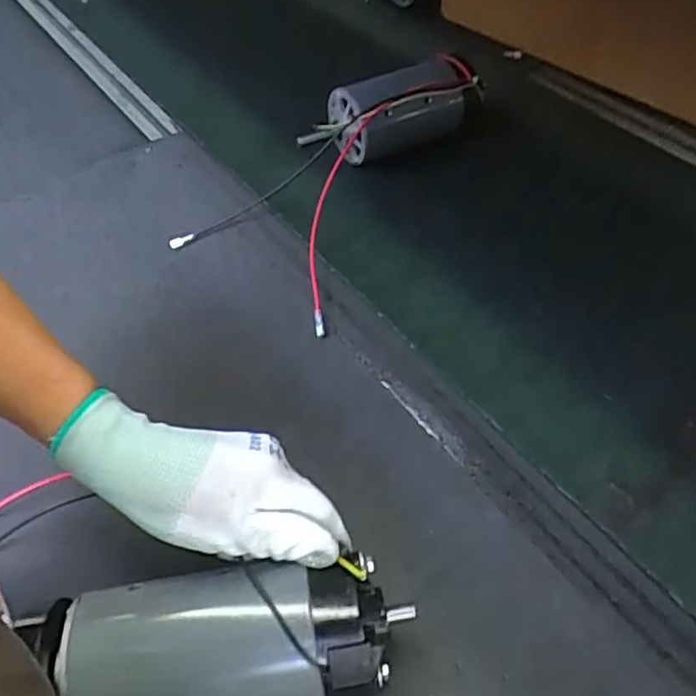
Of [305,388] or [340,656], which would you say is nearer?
[340,656]

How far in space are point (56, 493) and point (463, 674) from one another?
28.9 cm

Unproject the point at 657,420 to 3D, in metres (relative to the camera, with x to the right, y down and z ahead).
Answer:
(0.234, 0.054, 0.497)

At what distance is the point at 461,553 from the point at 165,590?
189 mm

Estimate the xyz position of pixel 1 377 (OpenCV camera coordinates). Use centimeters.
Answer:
(-18.0, 1.6, 34.1)

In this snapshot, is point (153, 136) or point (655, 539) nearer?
point (655, 539)

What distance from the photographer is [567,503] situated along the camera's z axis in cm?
44.6

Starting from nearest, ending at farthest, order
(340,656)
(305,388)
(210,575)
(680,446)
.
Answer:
1. (340,656)
2. (210,575)
3. (680,446)
4. (305,388)

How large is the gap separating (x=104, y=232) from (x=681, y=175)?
1.857ft

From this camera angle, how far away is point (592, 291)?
0.58 meters

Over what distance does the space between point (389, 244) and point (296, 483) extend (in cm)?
32.2

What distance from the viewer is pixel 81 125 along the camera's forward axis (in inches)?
34.73

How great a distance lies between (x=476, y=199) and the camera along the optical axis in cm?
62.4

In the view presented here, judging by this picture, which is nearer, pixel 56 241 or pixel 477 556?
pixel 477 556

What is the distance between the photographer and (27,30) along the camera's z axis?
108.5cm

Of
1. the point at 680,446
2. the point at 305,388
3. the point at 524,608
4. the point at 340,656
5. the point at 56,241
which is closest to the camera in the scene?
the point at 340,656

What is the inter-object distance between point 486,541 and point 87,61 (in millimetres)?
905

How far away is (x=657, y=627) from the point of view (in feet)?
1.28

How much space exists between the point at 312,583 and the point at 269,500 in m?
0.05

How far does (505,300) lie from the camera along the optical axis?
22.78 inches

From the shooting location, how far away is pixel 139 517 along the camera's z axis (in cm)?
34.0

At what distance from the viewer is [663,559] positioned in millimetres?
418

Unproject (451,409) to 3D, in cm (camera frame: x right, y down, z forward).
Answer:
(7.9, 4.7, 50.2)
